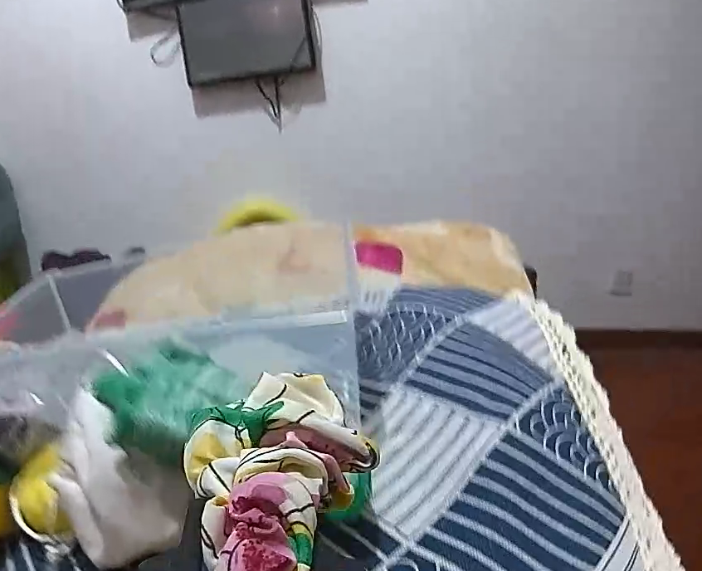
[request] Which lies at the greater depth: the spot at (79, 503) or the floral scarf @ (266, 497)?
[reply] the spot at (79, 503)
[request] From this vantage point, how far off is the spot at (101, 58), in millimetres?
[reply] ~1460 mm
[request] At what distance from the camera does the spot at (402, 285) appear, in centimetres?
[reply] ~39.7 cm
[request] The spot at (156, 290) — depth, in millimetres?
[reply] ~792 mm
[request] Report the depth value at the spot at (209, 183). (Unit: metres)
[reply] ~1.617 m
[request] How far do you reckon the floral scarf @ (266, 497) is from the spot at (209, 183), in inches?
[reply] ~64.2 in
